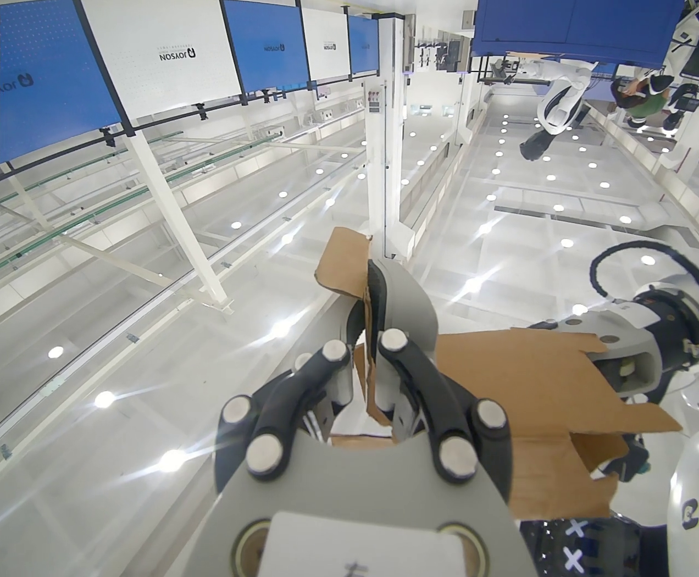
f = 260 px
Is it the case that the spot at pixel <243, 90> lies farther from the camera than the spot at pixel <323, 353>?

yes

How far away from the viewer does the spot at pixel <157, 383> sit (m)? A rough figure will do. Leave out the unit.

4.0

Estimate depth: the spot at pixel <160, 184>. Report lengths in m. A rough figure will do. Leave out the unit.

2.9

